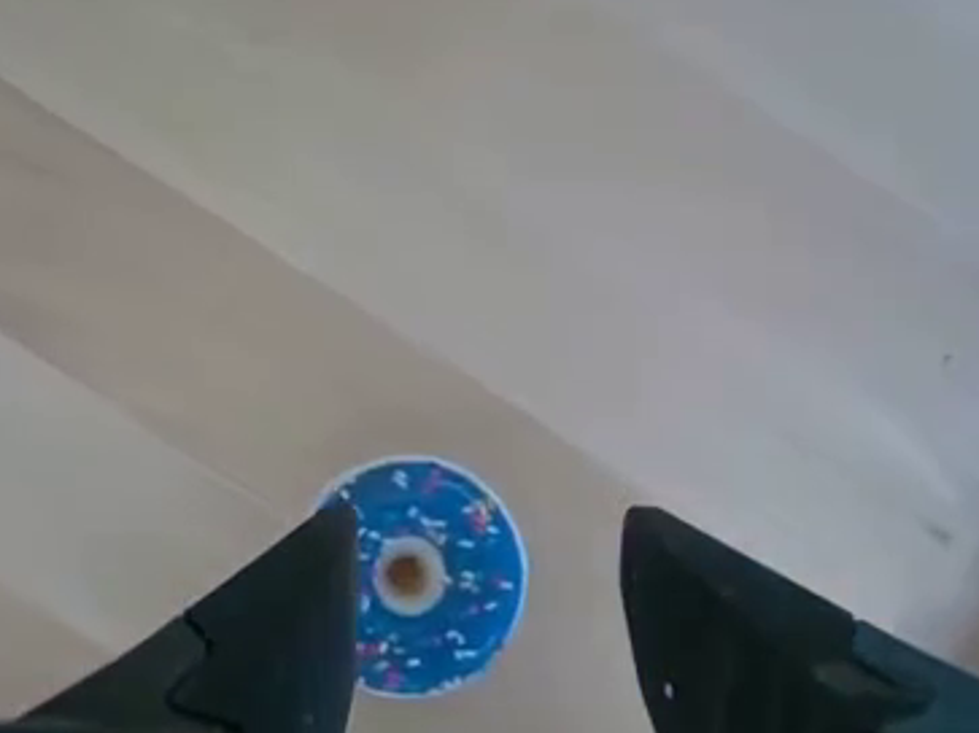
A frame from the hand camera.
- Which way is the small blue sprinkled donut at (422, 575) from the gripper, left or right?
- left
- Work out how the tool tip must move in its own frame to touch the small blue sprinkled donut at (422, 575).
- left by 1.0 cm, then down by 3.9 cm, then forward by 5.9 cm
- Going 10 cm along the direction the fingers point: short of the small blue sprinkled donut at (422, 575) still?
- no
